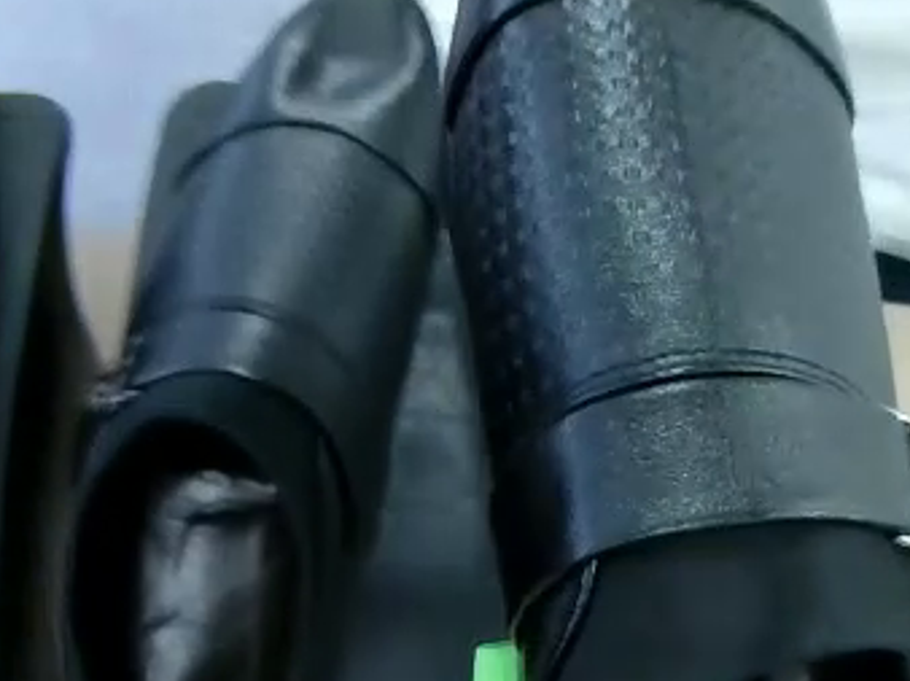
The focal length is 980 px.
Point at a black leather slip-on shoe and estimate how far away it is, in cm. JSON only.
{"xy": [238, 432], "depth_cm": 21.9}
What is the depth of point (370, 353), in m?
0.259
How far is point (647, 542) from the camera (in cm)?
11.4
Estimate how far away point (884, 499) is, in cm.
11.8
